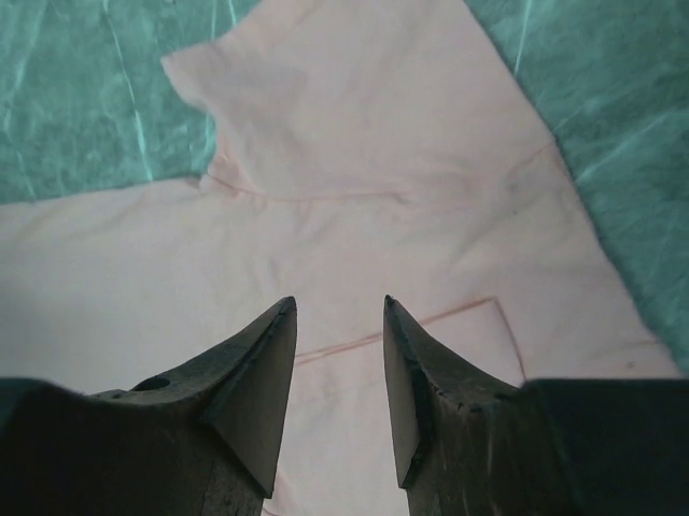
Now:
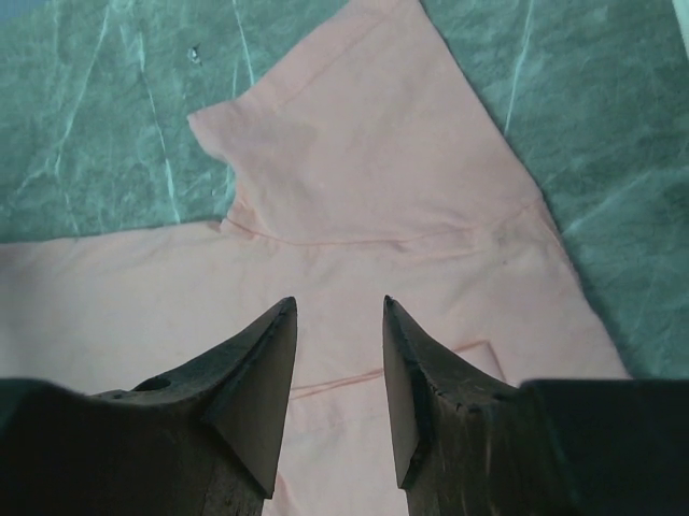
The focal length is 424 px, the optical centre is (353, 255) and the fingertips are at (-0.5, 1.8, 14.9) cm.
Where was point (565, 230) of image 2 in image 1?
[578, 177]
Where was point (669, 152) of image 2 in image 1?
[687, 91]
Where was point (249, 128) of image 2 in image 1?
[231, 72]
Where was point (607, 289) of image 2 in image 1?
[621, 238]
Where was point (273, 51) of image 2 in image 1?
out of view
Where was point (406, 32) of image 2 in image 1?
out of view
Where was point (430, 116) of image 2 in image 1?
[434, 57]
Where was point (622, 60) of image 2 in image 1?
out of view
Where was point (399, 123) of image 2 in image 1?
[400, 64]
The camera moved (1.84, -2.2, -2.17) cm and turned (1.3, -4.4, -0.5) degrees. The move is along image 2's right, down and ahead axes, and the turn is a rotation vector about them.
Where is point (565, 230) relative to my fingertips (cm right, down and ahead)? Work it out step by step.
In image 1: (578, 177)
Lens distortion: small
Corrected for the turn = (578, 177) rotated by (-1.3, 4.4, 0.5) degrees = (621, 186)
Parallax in x = 621 - 565 = 56 px
Pixels from centre = 621 - 353 = 268 px
Depth = (focal length * move right - pixels from centre * move ahead) / parallax = (424 * 1.84 - 268 * (-2.17)) / 56 = (780.16 - (-581.56)) / 56 = 1361.72 / 56 = 24.3 cm
Right of the camera ~ 12.3 cm
Down from the camera ~ -1.5 cm
From the fingertips = (right, down, depth) - fingertips = (12.3, -1.5, 24.3) - (-0.5, 1.8, 14.9) = (12.8, -3.3, 9.4) cm
Between the fingers? no
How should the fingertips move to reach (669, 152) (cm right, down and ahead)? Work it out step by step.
In image 1: (687, 91)
Lens distortion: small
Corrected for the turn = (687, 91) rotated by (-1.3, 4.4, 0.5) degrees = (741, 95)
Parallax in x = 741 - 669 = 72 px
Pixels from centre = 741 - 353 = 388 px
Depth = (focal length * move right - pixels from centre * move ahead) / parallax = (424 * 1.84 - 388 * (-2.17)) / 72 = (780.16 - (-841.96)) / 72 = 1622.12 / 72 = 22.5 cm
Right of the camera ~ 17.0 cm
Down from the camera ~ -5.6 cm
From the fingertips = (right, down, depth) - fingertips = (17.0, -5.6, 22.5) - (-0.5, 1.8, 14.9) = (17.5, -7.4, 7.6) cm
Between the fingers? no
